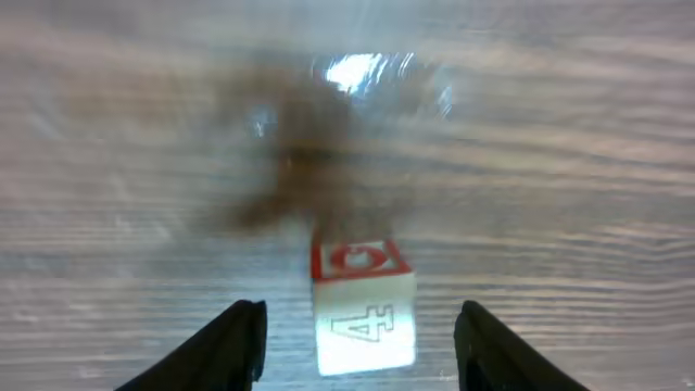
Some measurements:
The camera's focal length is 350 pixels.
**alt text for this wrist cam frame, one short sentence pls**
A small block with a letter or number on its faces sits on a wood-grain surface near two dark gripper fingers.

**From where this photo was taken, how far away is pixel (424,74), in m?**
approximately 0.12 meters

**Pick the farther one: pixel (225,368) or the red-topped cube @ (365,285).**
the red-topped cube @ (365,285)

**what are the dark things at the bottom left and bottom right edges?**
gripper fingers

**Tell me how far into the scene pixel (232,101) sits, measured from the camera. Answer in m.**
approximately 0.11 meters

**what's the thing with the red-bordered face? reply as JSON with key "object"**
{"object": "toy block"}

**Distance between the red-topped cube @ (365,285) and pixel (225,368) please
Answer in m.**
approximately 0.04 meters

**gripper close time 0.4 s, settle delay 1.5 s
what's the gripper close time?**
0.4 s

